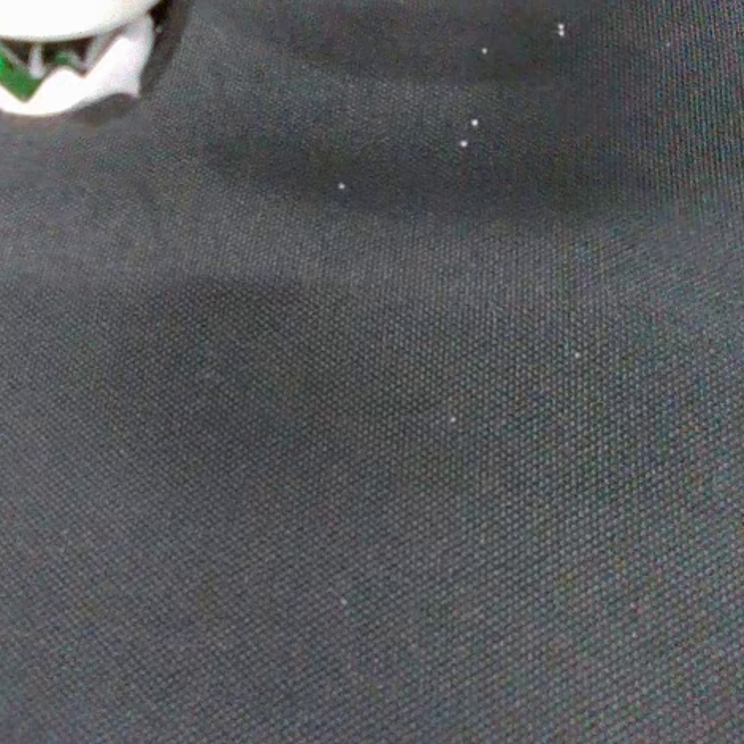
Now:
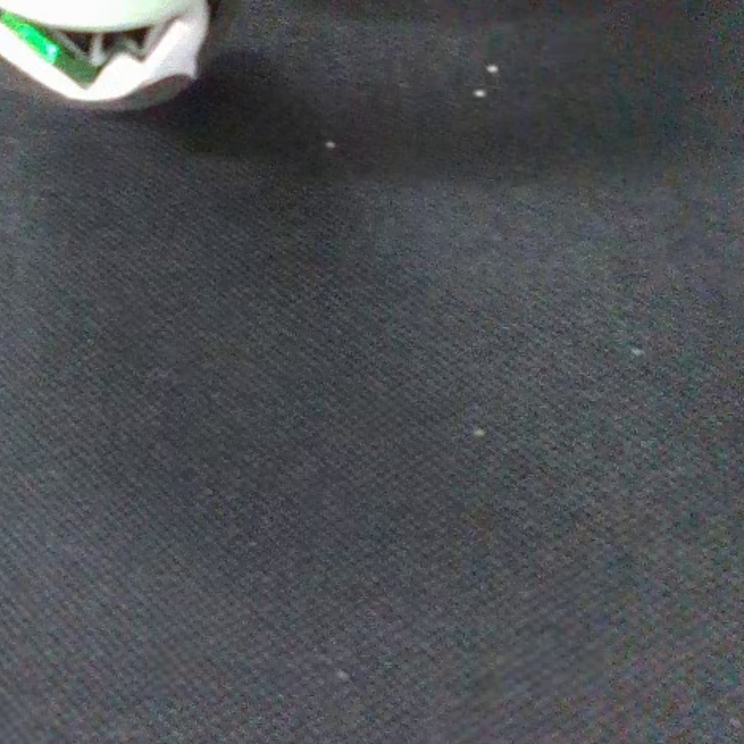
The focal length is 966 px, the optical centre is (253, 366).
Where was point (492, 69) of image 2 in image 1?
[475, 122]
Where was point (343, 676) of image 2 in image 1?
[344, 603]
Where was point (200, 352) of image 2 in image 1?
[237, 358]
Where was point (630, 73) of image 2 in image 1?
[586, 126]
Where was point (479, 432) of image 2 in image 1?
[453, 419]
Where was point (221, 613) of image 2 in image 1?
[253, 557]
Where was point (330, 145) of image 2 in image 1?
[341, 186]
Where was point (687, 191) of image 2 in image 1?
[626, 225]
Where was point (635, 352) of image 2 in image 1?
[576, 355]
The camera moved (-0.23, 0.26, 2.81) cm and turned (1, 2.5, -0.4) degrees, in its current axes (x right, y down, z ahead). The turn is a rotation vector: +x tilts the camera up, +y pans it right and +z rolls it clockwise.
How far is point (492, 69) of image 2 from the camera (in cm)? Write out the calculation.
In image 1: (475, 122)
Lens distortion: small
With the camera's turn undone = (475, 122) rotated by (-1, -2.5, 0.4) degrees = (432, 143)
Parallax in y = 143 − 69 = 74 px
Pixels from centre = 143 − 366 = -223 px
Depth = (focal length × move down − pixels from centre × move ahead) ÷ parallax = (966 × 0.26 − (-223) × 2.81) ÷ 74 = (251.16 − (-626.63)) ÷ 74 = 877.79 ÷ 74 = 11.9 cm
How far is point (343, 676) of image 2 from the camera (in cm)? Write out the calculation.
In image 1: (344, 603)
Lens distortion: small
With the camera's turn undone = (344, 603) rotated by (-1, -2.5, 0.4) degrees = (300, 621)
Parallax in y = 621 − 676 = -55 px
Pixels from centre = 621 − 366 = 255 px
Depth = (focal length × move down − pixels from centre × move ahead) ÷ parallax = (966 × 0.26 − 255 × 2.81) ÷ (-55) = (251.16 − 716.55) ÷ (-55) = -465.39 ÷ (-55) = 8.5 cm
